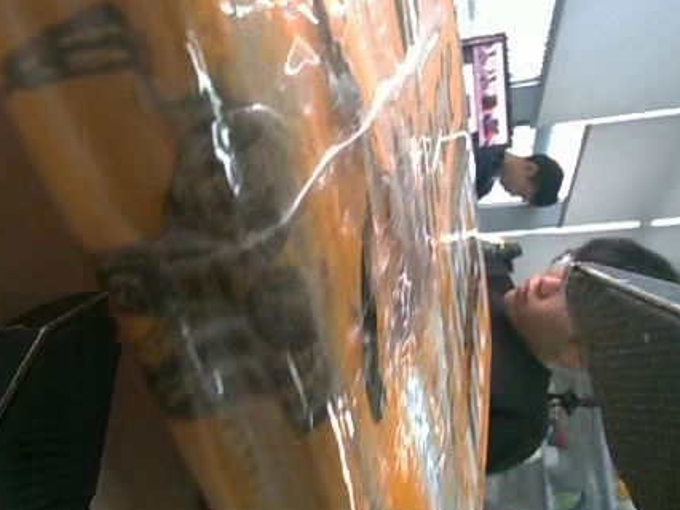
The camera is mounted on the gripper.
What is the distance between the camera and the spot at pixel (64, 141)? Answer: Depth: 6.3 cm.
Give me the depth of the spot at pixel (185, 201). Answer: I'd say 6.4 cm.
what is distance of the spot at pixel (650, 287) to the camera Answer: 8.8 cm.
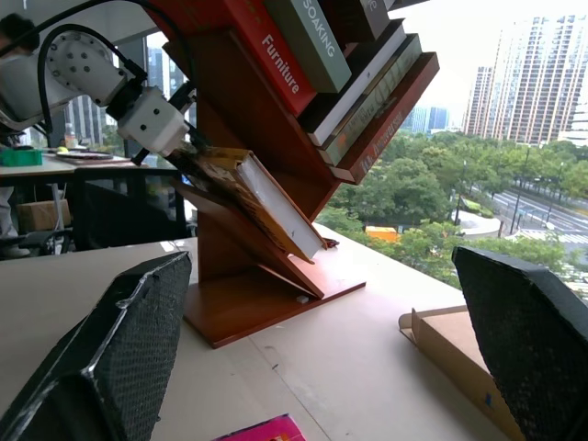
What is the distance between the camera and the spot at pixel (367, 118)? Answer: Depth: 42.8 cm.
Give me the depth of the spot at pixel (404, 303). Answer: I'd say 55.9 cm.
what is distance of the spot at pixel (170, 363) to the camera Answer: 8.4 cm.
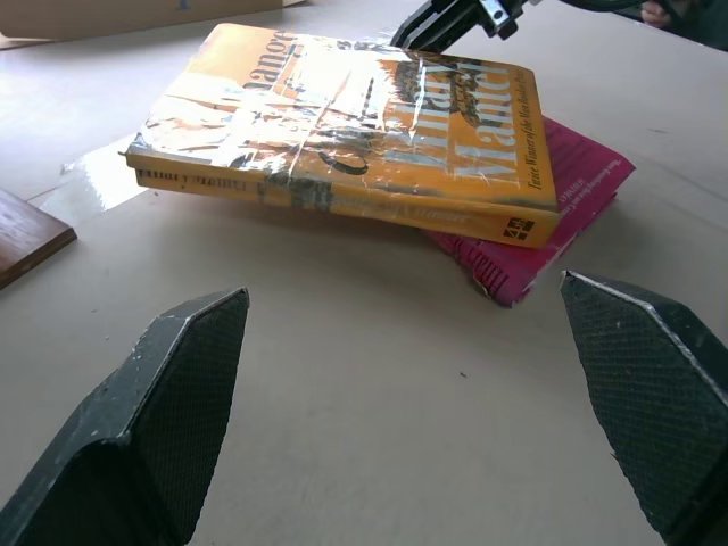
What is the distance between the camera and the spot at pixel (626, 440)? Answer: Depth: 7.7 cm.
Give me the depth of the spot at pixel (619, 174). Answer: I'd say 27.3 cm.
what is distance of the spot at pixel (378, 99) to the camera Answer: 25.8 cm.
